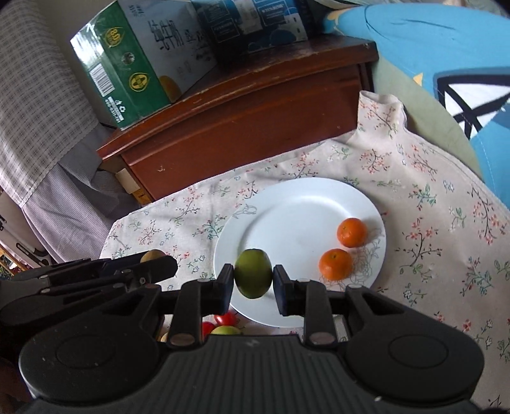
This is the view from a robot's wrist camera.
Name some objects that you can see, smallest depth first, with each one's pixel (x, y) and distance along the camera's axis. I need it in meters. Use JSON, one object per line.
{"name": "light green fruit", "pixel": [224, 330], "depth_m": 0.212}
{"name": "brown round fruit", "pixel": [335, 264], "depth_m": 0.213}
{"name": "brown round fruit", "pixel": [352, 232], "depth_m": 0.226}
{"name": "red tomato", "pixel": [229, 318], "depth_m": 0.232}
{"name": "green cardboard box", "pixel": [140, 56], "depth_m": 0.252}
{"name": "white plate", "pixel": [295, 222], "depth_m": 0.297}
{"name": "brown wooden cabinet", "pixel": [266, 104], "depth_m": 0.328}
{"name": "blue box", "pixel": [233, 28], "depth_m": 0.421}

